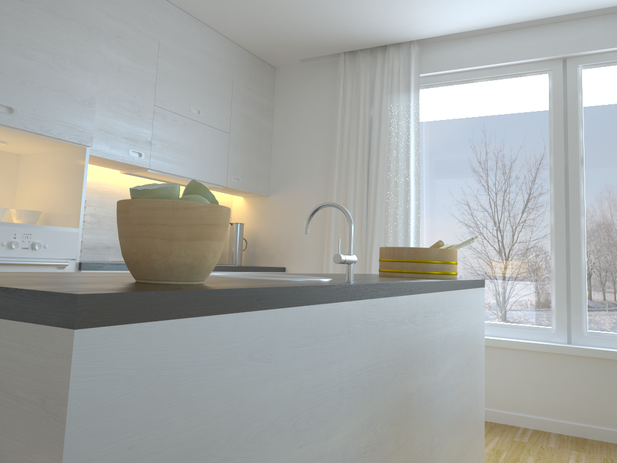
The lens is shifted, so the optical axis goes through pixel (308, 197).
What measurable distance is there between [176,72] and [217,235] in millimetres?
2944

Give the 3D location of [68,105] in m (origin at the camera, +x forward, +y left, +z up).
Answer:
(2.67, 1.20, 0.46)

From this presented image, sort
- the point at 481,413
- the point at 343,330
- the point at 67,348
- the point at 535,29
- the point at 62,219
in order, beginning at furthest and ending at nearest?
1. the point at 535,29
2. the point at 62,219
3. the point at 481,413
4. the point at 343,330
5. the point at 67,348

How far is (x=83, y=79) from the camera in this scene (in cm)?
275

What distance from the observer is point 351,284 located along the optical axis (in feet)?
4.17

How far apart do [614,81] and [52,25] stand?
340 cm

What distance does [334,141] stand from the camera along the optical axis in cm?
430

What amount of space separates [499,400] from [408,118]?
6.80ft

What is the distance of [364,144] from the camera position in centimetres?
416

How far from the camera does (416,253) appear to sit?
8.02ft

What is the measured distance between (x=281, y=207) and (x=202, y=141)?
39.3 inches

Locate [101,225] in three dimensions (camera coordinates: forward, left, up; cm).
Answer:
(354, 138, -18)

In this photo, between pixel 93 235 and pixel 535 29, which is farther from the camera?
pixel 535 29

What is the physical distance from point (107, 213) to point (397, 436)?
2.68 meters

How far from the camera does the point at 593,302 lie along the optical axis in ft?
11.2

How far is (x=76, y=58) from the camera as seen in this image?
271 cm

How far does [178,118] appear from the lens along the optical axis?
12.0ft

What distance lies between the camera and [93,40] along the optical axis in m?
2.81

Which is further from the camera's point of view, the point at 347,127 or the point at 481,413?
the point at 347,127

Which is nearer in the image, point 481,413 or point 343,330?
point 343,330

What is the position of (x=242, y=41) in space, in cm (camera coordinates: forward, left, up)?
(420, 52, 123)

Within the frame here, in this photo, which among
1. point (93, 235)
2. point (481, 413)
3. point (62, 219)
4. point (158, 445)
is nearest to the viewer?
point (158, 445)

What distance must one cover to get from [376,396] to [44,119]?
2054mm
